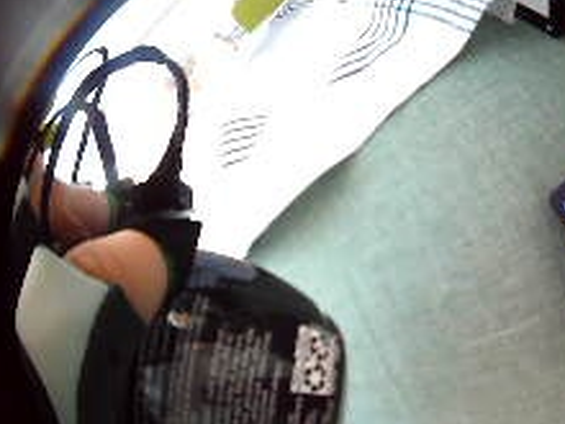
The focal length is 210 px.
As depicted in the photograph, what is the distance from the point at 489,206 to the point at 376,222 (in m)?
0.074

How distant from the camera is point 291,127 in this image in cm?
18.4

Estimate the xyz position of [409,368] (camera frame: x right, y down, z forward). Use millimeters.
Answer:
(80, 106, 95)

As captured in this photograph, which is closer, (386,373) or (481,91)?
(481,91)

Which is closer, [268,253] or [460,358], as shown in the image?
[460,358]

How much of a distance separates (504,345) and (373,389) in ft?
0.347

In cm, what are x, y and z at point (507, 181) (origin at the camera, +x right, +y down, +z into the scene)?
(11.8, -2.5, 6.8)

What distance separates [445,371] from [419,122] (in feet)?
0.555

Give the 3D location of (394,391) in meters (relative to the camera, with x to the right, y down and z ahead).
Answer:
(0.074, 0.132, 0.099)

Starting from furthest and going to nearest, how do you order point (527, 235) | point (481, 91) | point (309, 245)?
1. point (309, 245)
2. point (481, 91)
3. point (527, 235)

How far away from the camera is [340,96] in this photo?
0.521ft

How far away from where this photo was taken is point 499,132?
0.071 m

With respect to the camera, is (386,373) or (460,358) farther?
(386,373)

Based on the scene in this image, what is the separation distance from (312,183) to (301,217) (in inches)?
1.17

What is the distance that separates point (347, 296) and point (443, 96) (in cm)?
16.2

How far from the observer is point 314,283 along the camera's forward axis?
6.52 inches

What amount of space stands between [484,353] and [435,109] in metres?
0.162

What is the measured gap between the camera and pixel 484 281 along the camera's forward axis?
7.2cm

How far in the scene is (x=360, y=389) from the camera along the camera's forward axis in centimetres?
11.9

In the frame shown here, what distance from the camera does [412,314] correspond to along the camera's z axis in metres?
0.102

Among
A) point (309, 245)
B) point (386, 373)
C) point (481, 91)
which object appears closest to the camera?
point (481, 91)

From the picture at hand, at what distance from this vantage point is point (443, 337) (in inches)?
3.29

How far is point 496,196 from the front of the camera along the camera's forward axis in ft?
0.237
